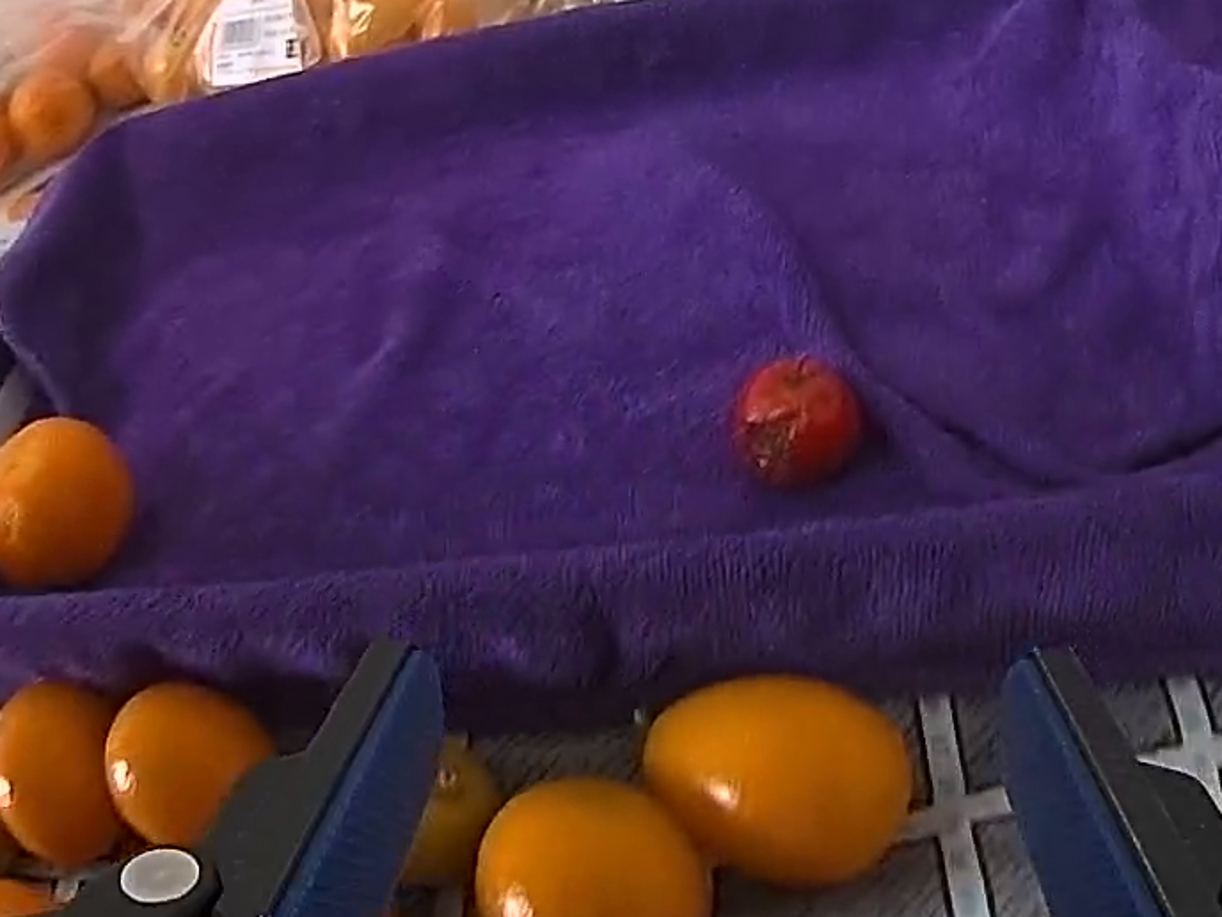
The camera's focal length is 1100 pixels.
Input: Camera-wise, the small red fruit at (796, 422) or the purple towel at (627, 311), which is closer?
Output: small red fruit
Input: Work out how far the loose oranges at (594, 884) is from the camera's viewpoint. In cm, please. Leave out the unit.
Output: 14.0
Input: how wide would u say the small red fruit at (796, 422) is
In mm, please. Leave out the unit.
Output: 25
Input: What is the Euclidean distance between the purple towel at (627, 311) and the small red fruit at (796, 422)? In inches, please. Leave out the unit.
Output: 2.7
